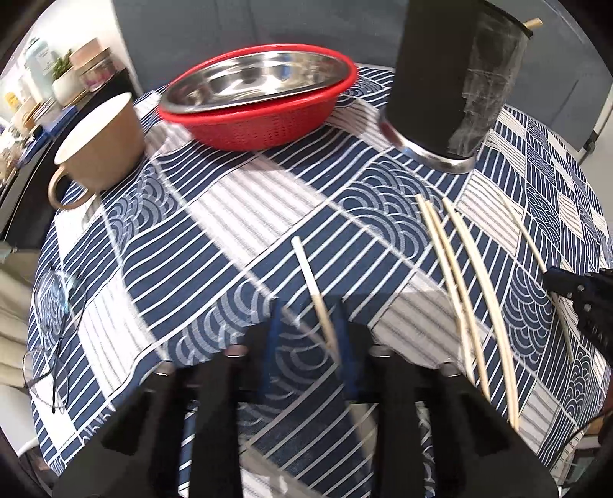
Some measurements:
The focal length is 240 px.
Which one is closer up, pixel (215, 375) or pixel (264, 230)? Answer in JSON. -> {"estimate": "pixel (215, 375)"}
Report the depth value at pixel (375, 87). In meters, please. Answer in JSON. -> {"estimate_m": 0.251}
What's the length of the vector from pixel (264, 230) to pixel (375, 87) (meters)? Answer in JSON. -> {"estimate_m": 0.257}
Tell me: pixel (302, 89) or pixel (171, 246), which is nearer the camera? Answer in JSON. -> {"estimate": "pixel (302, 89)"}
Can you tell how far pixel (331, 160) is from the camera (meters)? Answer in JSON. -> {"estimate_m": 0.179}
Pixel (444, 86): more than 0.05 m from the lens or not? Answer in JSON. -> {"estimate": true}
